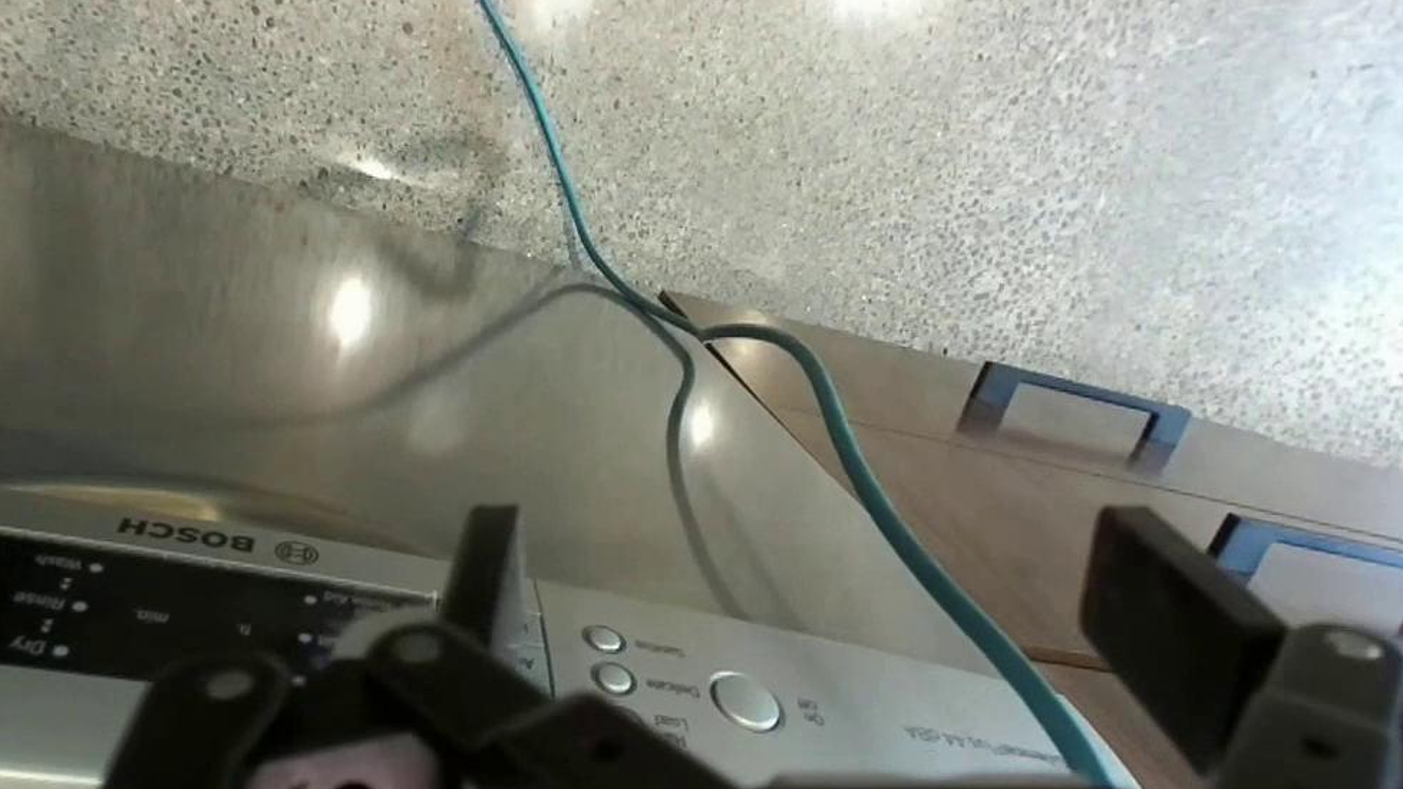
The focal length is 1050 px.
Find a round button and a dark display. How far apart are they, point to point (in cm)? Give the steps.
Round button: pixel (745, 700), depth ≈ 29.8 cm
Dark display: pixel (25, 603), depth ≈ 24.3 cm
Offset across the image ≈ 17.7 cm
Depth offset = 29.8 - 24.3 = 5.5 cm
Distance = √(offset across the image² + depth offset²) = √(17.7² + 5.5²) = 18.5 cm
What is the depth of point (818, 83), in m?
1.001
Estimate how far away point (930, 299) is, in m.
1.117
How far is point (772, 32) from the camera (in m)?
0.973
